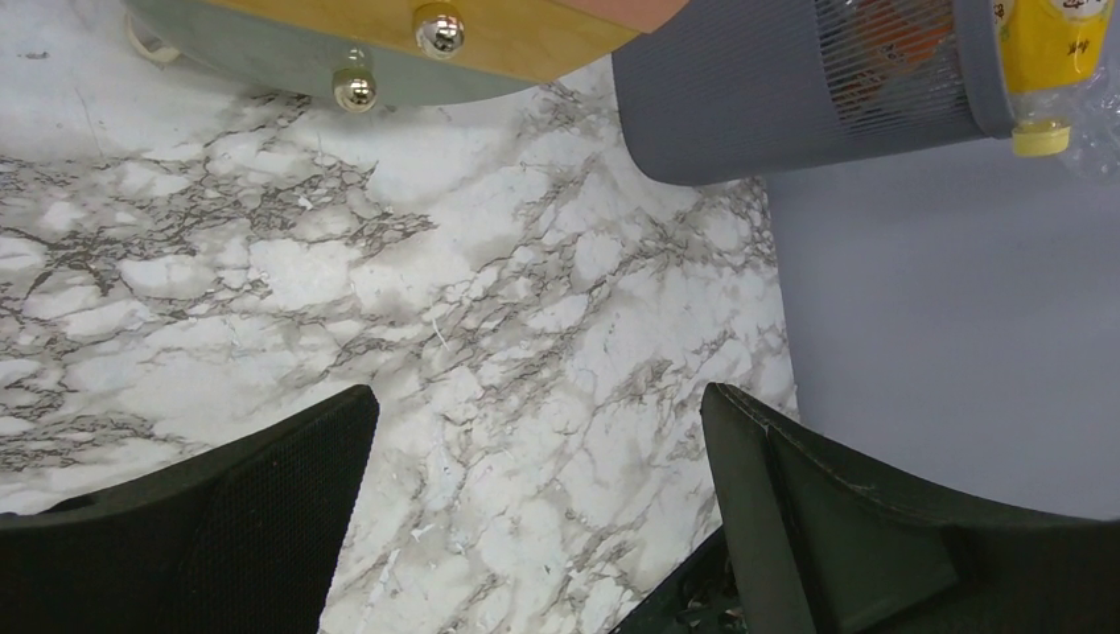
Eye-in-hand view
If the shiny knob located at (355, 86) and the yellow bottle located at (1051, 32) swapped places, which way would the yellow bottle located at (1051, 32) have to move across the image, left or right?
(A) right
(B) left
(B)

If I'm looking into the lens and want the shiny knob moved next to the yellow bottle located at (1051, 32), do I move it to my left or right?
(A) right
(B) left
(B)

